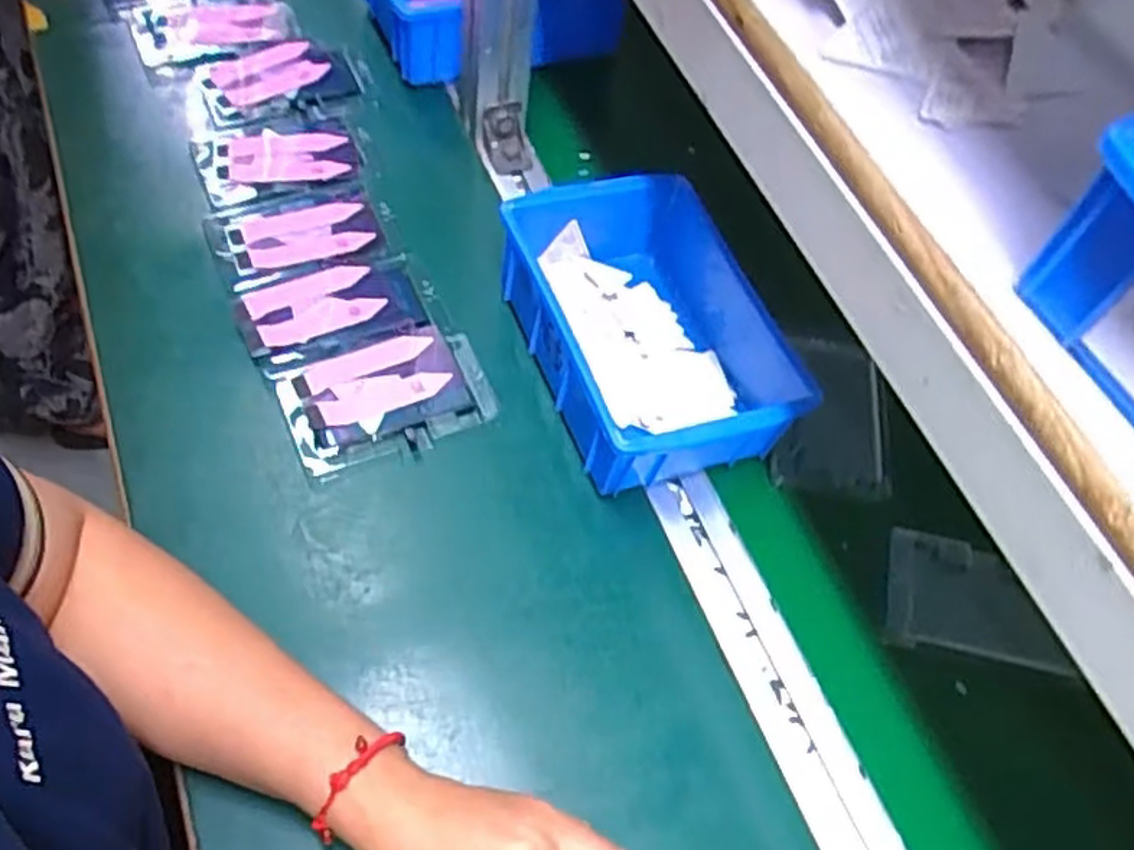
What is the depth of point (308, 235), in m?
0.599
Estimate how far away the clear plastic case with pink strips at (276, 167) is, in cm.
63.9
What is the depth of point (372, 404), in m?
0.541
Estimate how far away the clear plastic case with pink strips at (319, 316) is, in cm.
57.4
